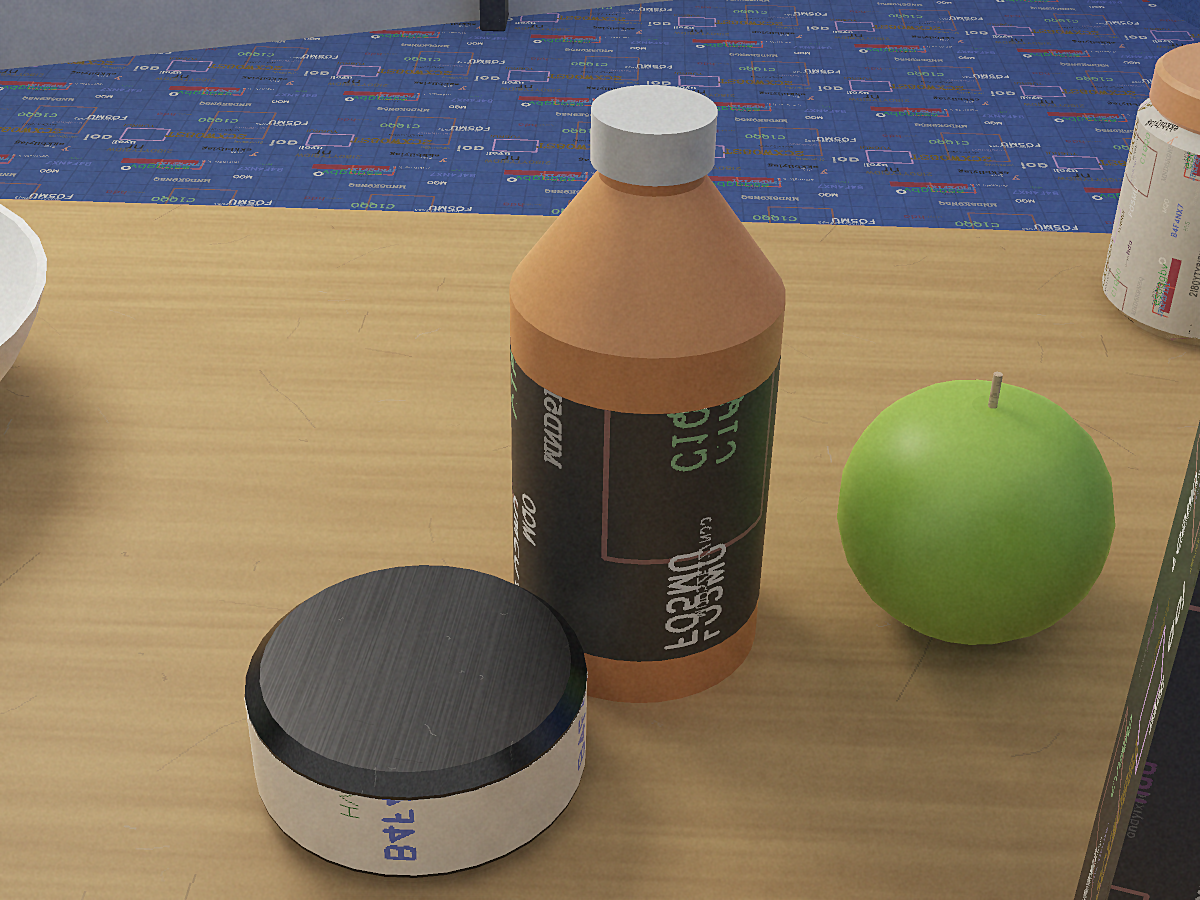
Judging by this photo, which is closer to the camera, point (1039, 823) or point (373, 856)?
point (373, 856)

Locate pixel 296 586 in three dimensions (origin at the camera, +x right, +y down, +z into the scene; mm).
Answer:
(-90, 40, 491)

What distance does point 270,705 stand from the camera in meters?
0.398

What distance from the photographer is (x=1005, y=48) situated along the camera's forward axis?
348.1cm

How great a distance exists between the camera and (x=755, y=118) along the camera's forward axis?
3149 mm

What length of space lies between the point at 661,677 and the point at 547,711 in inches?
2.26

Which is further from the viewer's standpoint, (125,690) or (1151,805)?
(125,690)

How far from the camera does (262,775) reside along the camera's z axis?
40.4 cm

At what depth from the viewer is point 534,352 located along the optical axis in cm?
40.6

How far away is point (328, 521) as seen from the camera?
1.700ft

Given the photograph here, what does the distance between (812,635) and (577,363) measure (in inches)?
5.03

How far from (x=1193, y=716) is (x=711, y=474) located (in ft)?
0.511

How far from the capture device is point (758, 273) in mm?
407

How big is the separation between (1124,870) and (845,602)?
18.8 cm

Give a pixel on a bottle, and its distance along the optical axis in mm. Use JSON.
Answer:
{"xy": [646, 406], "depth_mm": 398}

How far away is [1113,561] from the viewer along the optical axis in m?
0.508

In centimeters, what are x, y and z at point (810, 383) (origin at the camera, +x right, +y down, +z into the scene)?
(7.5, -2.4, 59.1)
